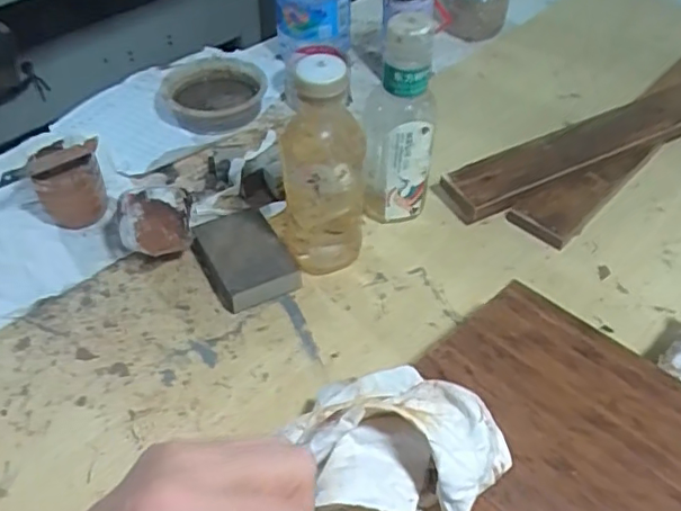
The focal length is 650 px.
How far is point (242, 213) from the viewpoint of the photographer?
63.0cm

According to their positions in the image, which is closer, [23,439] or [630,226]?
[23,439]

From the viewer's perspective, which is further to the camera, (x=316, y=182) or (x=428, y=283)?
(x=428, y=283)

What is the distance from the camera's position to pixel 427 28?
1.738 feet

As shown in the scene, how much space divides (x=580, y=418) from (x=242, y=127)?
511 mm

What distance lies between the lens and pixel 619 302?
2.011 feet

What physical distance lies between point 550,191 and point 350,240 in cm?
22.9

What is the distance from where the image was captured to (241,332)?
1.875 feet

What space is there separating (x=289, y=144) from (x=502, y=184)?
25.2 centimetres

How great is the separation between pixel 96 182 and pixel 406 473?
43.6 cm

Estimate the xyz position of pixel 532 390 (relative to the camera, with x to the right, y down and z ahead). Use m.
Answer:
(0.138, 0.097, 0.474)

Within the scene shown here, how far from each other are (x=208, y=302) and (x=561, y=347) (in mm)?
302

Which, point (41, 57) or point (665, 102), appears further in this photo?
point (41, 57)

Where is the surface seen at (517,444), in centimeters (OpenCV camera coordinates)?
(11.8, 12.6, 44.2)

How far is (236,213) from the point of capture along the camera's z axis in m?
0.636

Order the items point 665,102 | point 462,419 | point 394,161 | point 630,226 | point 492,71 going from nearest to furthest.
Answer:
point 462,419, point 394,161, point 630,226, point 665,102, point 492,71

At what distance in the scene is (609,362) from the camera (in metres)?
0.490

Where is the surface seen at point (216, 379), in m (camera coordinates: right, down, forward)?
(-0.103, 0.103, 0.538)

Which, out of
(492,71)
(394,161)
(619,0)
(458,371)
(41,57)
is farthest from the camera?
(41,57)

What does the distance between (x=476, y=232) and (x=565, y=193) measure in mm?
107

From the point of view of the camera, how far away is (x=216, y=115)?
0.756m

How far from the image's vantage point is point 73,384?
0.532m

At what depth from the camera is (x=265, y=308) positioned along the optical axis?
1.931 feet
